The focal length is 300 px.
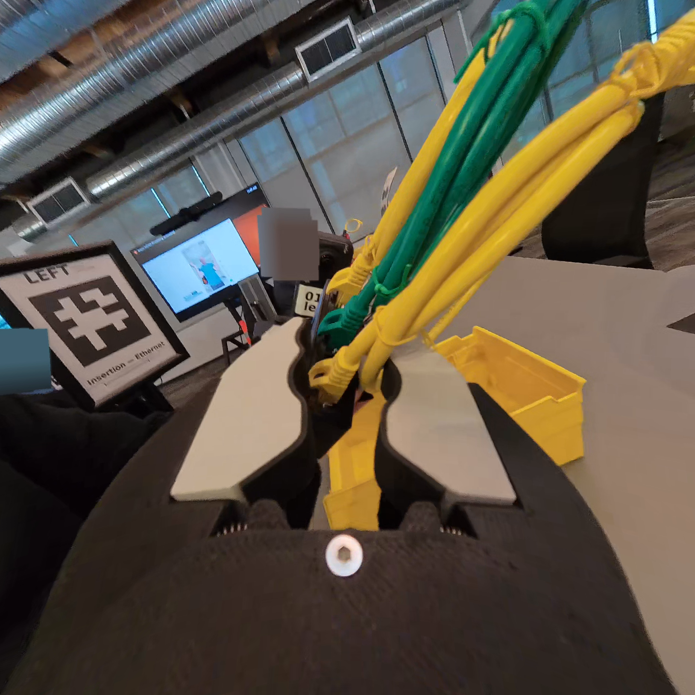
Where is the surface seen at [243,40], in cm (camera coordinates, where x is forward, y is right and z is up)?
(253.2, -87.7, 257.0)

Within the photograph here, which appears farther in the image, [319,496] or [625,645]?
[319,496]

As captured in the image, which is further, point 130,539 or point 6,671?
point 6,671

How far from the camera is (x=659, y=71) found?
6.6cm

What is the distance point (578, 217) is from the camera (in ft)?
3.578

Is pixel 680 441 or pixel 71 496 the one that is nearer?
pixel 680 441

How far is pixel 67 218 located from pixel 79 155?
2.564ft

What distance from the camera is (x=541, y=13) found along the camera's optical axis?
0.068 meters

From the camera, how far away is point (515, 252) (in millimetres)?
3006

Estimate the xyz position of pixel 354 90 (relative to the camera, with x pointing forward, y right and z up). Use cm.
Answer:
(426.7, 8.9, 360.0)

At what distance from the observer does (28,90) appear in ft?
8.745

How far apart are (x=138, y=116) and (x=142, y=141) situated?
1.346ft

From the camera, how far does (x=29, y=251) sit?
4160 millimetres

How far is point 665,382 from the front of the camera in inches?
14.69

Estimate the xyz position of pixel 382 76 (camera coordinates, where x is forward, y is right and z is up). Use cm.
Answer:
(422.6, 47.4, 375.2)

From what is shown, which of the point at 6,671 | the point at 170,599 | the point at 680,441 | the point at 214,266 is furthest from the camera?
the point at 214,266

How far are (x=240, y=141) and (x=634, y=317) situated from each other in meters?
5.276

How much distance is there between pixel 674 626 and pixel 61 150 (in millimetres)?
4258

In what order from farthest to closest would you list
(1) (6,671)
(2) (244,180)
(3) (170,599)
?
(2) (244,180), (1) (6,671), (3) (170,599)

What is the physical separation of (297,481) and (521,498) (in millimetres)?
49

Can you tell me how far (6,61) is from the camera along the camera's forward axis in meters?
1.885

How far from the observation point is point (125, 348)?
25.64 inches

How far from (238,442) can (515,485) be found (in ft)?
0.205
